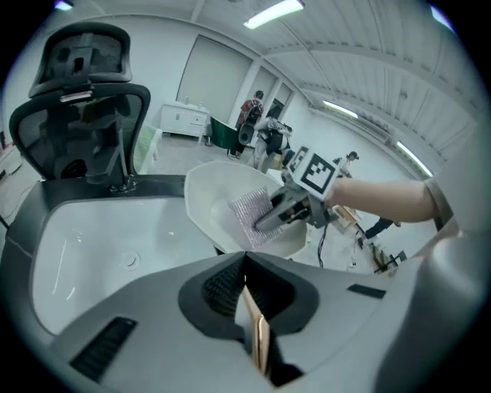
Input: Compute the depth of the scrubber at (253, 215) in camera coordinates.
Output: approx. 24.1 cm
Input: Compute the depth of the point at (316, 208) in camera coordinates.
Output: approx. 18.3 cm
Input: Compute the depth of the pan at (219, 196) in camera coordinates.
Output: approx. 33.4 cm
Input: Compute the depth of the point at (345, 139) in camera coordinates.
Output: approx. 306.2 cm
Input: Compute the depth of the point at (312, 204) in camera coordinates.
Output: approx. 18.2 cm
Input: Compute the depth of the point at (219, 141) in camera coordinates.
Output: approx. 284.9 cm
